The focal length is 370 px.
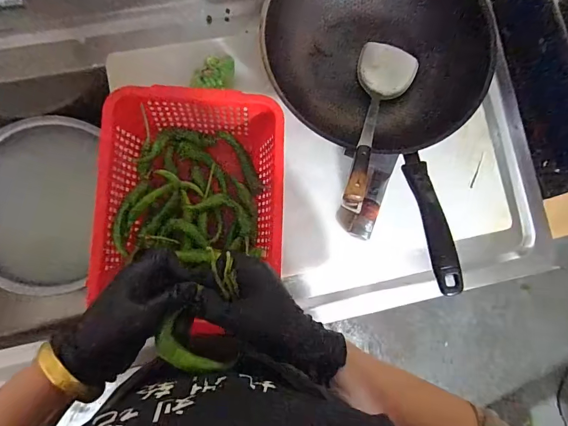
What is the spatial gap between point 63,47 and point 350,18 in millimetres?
471

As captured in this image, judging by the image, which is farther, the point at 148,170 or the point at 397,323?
the point at 397,323

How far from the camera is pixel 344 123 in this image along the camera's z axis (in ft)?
1.899

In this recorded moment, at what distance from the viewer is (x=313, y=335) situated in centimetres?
35.1

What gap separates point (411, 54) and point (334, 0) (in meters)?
0.152

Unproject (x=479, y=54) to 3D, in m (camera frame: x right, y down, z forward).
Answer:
(0.278, -0.226, 0.524)

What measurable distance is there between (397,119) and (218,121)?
283 millimetres

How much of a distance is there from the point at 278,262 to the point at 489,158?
0.397 meters

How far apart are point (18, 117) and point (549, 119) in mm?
1002

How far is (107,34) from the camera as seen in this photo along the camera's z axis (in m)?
0.606

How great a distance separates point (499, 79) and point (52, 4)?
0.735 m

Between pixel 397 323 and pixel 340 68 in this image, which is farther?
pixel 397 323

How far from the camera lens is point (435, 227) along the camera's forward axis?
1.510 ft

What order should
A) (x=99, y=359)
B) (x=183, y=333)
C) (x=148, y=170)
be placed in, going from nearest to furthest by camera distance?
1. (x=99, y=359)
2. (x=183, y=333)
3. (x=148, y=170)

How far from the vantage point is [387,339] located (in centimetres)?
137.4

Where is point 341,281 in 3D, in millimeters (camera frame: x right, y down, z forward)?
(97, 117, 621)

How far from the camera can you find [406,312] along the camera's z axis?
4.514 feet

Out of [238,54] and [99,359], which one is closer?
[99,359]

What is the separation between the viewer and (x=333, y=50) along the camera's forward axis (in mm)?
608

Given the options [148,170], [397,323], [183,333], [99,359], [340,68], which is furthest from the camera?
[397,323]

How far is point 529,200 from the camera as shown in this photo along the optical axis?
630 mm

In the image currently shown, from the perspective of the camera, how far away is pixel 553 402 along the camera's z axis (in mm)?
1338

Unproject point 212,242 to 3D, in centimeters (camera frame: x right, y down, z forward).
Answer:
(-10.1, 4.2, 52.4)
